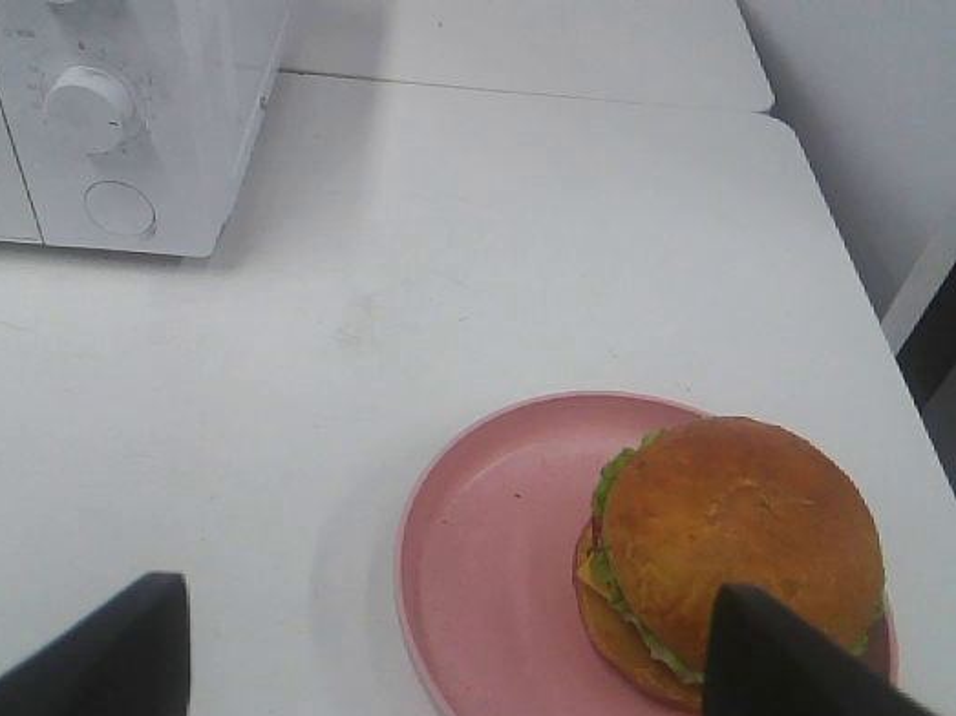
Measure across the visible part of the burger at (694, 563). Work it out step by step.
Actual span ≈ 11.1 cm
Edge pixels: (581, 603), (867, 505)
Apparent span = √((867 − 581)² + (603 − 505)²) = 302 px
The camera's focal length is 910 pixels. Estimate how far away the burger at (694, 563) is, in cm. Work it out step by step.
Distance = focal length × actual span ÷ apparent span = 910 × 11.1 ÷ 302 = 33.4 cm
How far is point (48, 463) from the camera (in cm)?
42.9
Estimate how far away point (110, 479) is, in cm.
42.5
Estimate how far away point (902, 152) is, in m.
0.634
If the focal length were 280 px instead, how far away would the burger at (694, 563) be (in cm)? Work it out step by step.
Distance = focal length × actual span ÷ apparent span = 280 × 11.1 ÷ 302 = 10.3 cm
